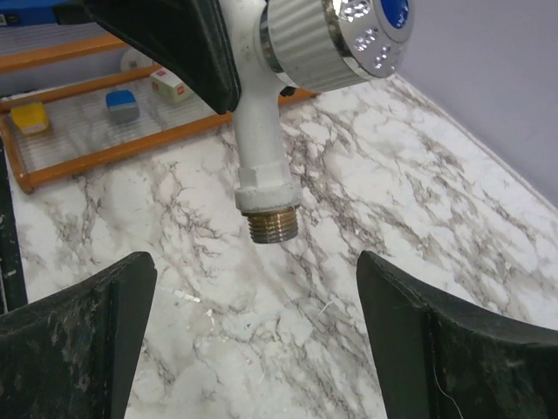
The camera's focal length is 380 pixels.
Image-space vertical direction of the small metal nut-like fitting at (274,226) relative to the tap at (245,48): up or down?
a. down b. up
a
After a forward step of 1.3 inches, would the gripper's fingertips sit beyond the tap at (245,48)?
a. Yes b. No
b
